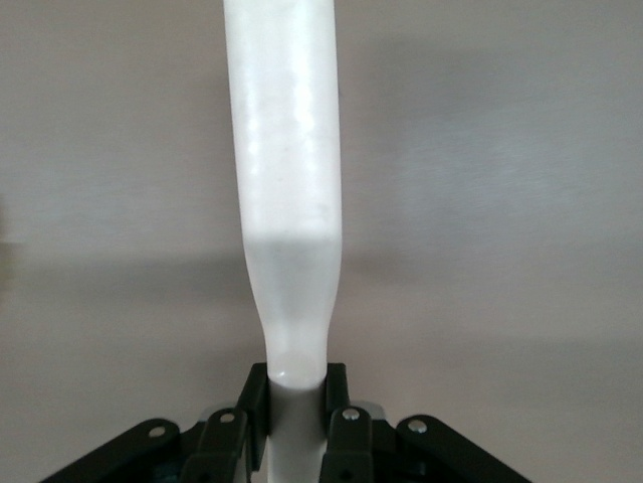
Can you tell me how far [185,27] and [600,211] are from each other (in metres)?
0.279

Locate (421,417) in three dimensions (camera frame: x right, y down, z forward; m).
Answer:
(0.028, 0.050, 0.112)

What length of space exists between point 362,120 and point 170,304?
17.2 centimetres

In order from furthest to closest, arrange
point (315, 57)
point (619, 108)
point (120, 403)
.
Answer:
point (120, 403)
point (619, 108)
point (315, 57)

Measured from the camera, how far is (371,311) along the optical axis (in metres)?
0.244

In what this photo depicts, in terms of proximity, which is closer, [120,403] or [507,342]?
[507,342]

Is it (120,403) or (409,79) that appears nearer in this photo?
(409,79)

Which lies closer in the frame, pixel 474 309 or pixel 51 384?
pixel 474 309

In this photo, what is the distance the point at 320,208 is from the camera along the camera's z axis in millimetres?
145

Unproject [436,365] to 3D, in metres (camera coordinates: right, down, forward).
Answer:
(0.070, 0.076, 0.241)

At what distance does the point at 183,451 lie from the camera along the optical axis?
0.109 metres

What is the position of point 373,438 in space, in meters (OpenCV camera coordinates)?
(0.014, 0.056, 0.111)

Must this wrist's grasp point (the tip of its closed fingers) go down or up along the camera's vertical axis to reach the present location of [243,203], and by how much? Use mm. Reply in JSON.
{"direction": "up", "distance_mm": 75}

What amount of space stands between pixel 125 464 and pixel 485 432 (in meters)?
0.217

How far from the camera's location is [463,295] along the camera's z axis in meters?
0.236

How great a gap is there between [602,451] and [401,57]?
0.871 ft

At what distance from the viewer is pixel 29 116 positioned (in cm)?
26.3

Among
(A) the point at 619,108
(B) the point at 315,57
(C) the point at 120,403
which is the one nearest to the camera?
(B) the point at 315,57

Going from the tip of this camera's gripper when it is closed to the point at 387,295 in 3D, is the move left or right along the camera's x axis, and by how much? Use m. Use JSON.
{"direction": "right", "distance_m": 0.050}

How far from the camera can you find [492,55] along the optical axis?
0.228 m

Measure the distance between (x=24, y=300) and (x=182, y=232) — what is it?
0.127m

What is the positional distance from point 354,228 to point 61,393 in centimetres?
23.5

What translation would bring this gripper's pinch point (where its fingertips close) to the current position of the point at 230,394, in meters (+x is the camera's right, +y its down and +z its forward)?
(-0.051, 0.041, 0.093)

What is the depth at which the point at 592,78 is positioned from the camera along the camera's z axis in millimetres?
222

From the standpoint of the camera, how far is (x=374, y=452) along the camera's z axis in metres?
0.105

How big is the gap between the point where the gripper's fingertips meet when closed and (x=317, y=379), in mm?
17

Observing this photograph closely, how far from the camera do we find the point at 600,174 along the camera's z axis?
0.735 feet
